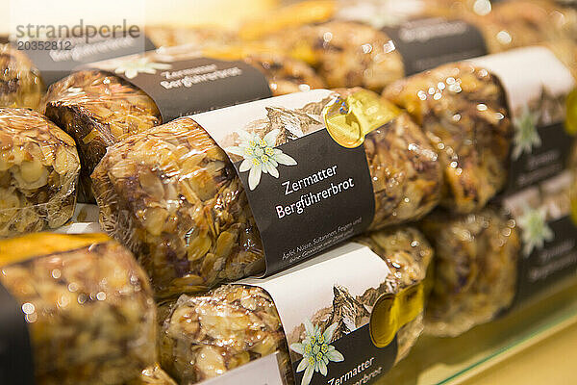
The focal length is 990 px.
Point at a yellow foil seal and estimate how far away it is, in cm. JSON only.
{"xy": [357, 116], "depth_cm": 49.2}
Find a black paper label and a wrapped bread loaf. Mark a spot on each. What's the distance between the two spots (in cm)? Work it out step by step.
Black paper label: at (294, 174), depth ≈ 45.2 cm
Wrapped bread loaf: at (213, 203), depth ≈ 43.7 cm
Offset in the image plane ≈ 3.8 cm
Depth offset = 45.2 - 43.7 = 1.5 cm
Distance = √(offset in the image plane² + depth offset²) = √(3.8² + 1.5²) = 4.1 cm
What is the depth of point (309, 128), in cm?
46.8
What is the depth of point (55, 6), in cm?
52.2
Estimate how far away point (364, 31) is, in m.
0.58
